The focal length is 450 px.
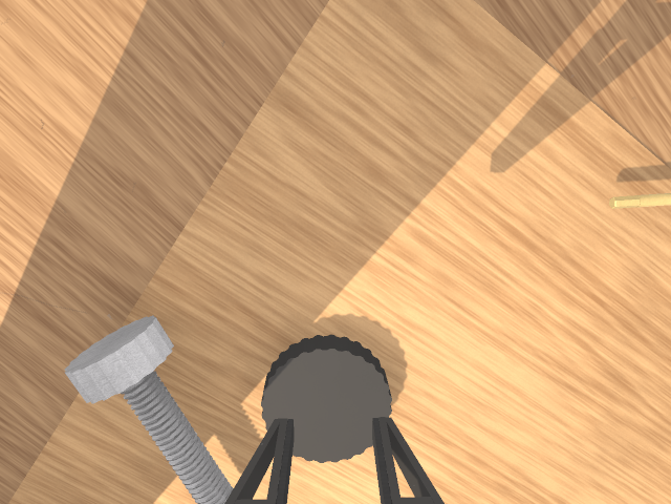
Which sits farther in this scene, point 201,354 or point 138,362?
point 201,354

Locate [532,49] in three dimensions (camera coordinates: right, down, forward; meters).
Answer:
(0.078, -0.080, 0.179)

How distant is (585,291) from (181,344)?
7.31 inches

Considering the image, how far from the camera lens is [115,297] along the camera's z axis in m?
0.20

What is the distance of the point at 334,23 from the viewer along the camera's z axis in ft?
0.57

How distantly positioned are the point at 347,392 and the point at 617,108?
164mm

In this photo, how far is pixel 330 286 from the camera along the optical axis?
202 mm

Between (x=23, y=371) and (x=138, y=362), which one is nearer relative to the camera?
(x=138, y=362)

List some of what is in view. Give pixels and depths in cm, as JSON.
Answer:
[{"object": "bolt", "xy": [149, 401], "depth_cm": 18.6}, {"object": "cap", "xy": [327, 396], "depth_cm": 20.1}]

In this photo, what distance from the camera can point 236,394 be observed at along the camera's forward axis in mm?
215

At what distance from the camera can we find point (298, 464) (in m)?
0.23

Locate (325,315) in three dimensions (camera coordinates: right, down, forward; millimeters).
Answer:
(-5, 29, 206)

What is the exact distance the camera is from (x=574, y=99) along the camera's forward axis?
184 mm

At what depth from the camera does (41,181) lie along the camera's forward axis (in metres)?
0.19

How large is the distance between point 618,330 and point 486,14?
153 millimetres

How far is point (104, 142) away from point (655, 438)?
29.4 cm

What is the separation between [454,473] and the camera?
23.1cm
